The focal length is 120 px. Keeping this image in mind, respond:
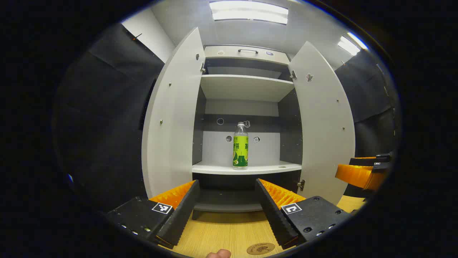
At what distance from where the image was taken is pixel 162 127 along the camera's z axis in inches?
7.86

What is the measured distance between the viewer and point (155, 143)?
6.98 inches

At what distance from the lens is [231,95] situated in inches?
25.10

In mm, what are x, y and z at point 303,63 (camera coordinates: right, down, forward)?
(321, -343, 353)

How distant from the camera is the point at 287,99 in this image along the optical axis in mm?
569

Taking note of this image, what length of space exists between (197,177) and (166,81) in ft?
1.64

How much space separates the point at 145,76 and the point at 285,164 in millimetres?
1295

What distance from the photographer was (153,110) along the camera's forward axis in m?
0.17

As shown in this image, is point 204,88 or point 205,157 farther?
point 205,157

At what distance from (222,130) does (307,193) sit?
569 millimetres

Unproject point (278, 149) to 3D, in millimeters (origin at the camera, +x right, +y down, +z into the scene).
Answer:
(296, 134, 679)

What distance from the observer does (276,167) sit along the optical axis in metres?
0.46

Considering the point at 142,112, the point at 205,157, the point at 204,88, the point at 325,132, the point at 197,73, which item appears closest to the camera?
the point at 325,132

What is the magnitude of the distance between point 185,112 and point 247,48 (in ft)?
1.93

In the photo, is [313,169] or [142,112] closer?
[313,169]

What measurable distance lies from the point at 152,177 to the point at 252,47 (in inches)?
32.29

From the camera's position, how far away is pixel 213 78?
0.46m

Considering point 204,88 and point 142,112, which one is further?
point 142,112

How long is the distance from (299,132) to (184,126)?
46.5 cm

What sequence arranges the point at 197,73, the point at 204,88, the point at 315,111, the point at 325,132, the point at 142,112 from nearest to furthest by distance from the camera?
1. the point at 325,132
2. the point at 315,111
3. the point at 197,73
4. the point at 204,88
5. the point at 142,112

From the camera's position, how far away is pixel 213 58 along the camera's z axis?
1.626 feet

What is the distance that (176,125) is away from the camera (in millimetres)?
263

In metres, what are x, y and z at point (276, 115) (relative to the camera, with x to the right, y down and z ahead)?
(0.285, -0.110, 0.692)
